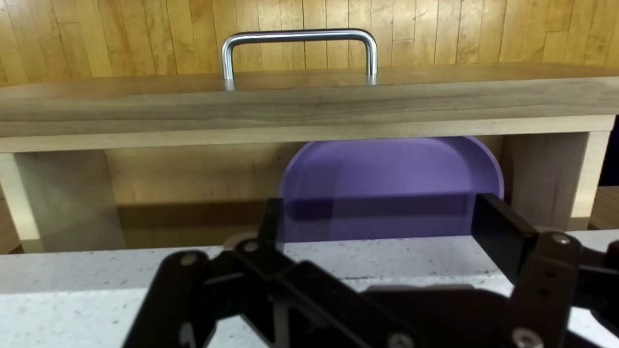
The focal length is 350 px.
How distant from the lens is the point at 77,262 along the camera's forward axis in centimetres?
18.7

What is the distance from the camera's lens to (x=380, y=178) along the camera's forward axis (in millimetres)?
304

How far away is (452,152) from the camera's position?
0.959ft

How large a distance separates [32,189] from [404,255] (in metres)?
0.232

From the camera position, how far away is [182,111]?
0.191m

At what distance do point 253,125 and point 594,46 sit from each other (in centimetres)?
120.5

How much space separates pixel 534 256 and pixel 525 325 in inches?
1.36

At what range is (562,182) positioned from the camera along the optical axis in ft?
0.783

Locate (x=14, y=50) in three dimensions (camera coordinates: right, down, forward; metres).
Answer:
(-0.837, -0.347, 1.000)

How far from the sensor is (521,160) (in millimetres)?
279

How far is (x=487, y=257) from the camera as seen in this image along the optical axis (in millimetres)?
182

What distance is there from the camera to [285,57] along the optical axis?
1029 mm

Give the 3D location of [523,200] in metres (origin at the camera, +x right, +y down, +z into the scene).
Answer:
(0.166, 0.021, 0.279)

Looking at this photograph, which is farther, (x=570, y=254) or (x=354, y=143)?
(x=354, y=143)

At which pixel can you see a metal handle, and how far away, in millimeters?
[300, 34], 268 millimeters

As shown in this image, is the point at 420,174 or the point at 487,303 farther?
the point at 420,174

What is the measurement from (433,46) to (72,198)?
998 mm

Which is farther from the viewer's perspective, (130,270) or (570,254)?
(130,270)
